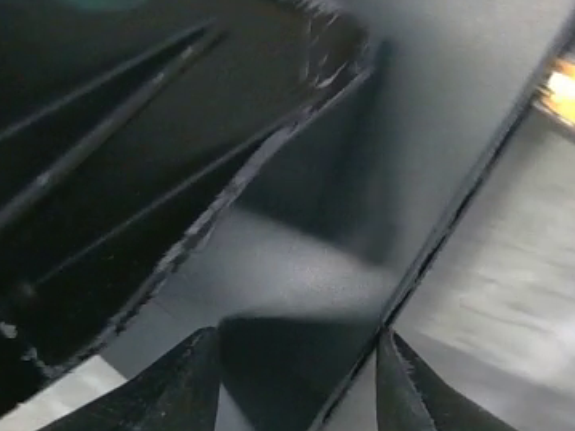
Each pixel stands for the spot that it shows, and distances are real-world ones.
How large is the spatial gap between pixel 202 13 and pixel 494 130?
59 mm

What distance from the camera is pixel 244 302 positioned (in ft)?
0.476

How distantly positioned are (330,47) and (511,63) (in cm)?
3.4

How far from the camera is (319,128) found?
0.132 m

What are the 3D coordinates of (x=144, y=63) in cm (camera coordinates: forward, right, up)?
(8.3, -1.8, 1.9)

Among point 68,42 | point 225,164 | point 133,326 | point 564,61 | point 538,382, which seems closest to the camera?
point 68,42

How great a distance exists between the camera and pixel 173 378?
0.360ft

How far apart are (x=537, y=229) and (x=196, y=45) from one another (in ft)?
0.292

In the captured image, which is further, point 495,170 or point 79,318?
point 495,170

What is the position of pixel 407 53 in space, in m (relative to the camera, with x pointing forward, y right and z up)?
(0.123, 0.023, 0.031)

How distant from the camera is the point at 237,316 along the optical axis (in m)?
0.146

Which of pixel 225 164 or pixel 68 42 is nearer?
pixel 68 42

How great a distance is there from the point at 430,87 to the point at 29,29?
75 mm

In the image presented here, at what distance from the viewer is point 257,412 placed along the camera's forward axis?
0.148 metres

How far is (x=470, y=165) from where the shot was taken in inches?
4.75

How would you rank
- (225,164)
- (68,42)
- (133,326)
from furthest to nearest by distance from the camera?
(133,326), (225,164), (68,42)

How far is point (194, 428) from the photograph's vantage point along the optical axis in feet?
0.379

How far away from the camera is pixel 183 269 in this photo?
152 millimetres

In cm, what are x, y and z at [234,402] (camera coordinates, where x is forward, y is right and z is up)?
(15.0, -1.3, -4.5)

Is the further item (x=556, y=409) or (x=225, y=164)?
(x=556, y=409)

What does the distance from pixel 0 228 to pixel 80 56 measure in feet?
0.072

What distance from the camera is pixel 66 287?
80 mm

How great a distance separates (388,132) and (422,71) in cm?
1.3
